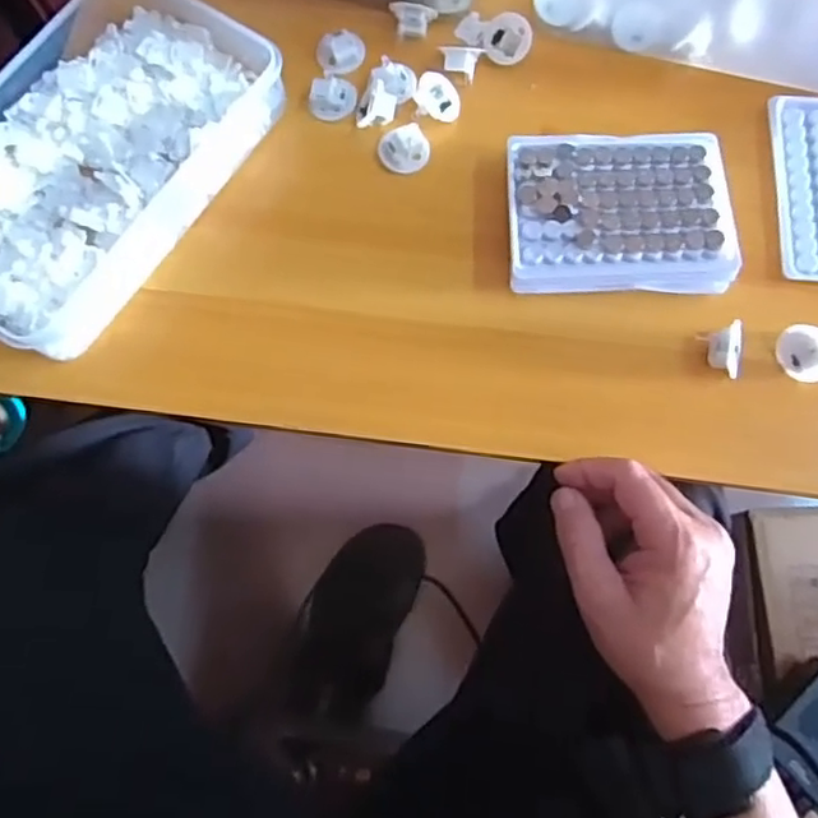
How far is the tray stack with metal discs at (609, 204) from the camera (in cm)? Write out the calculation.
Endpoints: (509, 215), (734, 217)
Real size ~ 14.1 cm
Apparent size = sqrt((734 - 509)**2 + (217 - 215)**2) = 225 px
Focal length ~ 790 px
Depth = focal length * real size / apparent size = 790 * 14.1 / 225 = 49.5 cm
